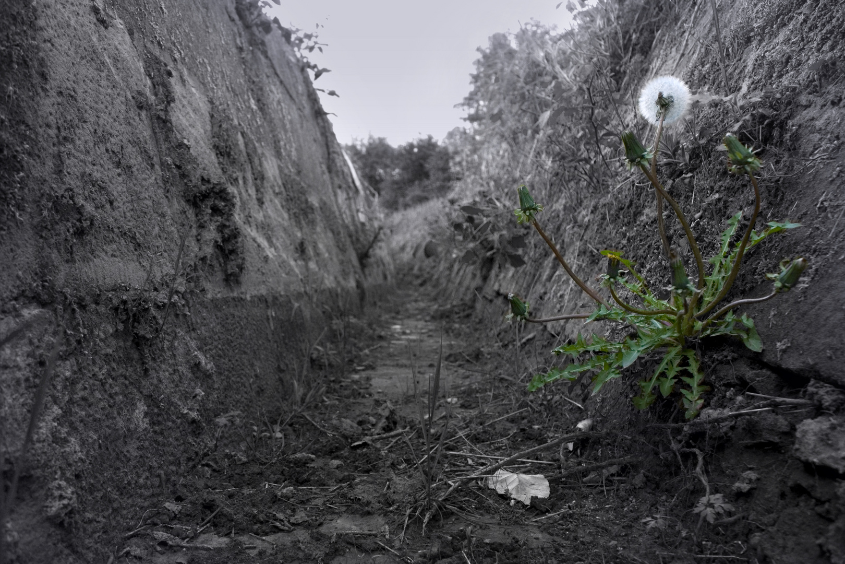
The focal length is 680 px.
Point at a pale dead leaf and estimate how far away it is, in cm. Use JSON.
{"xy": [519, 485], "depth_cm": 53.6}
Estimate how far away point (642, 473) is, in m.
0.505
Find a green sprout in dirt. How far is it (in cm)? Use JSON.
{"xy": [681, 301], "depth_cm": 49.6}
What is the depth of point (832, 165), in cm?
47.0
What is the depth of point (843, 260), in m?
0.438
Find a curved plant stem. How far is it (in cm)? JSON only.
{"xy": [656, 192], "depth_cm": 52.5}
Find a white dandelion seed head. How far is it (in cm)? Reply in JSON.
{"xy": [670, 96], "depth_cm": 54.9}
